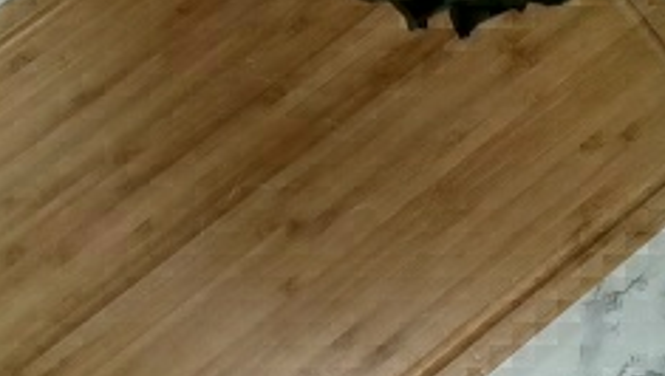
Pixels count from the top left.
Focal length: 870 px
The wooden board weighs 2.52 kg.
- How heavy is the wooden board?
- The wooden board weighs 2.52 kg.
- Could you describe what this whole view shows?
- A brown wooden board with streaky grain and a groove near its edge fills most of the view. A pale surface with grey veining shows at the lower right, and a very dark shape with a jagged edge pokes in at the top.
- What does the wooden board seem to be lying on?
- It seems to be lying on a white, marble-patterned surface with grey veins.
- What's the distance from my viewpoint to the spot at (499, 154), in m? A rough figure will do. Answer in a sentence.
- It's roughly 0.43 metres from the lens.
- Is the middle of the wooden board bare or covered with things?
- The middle of the wooden board is bare.
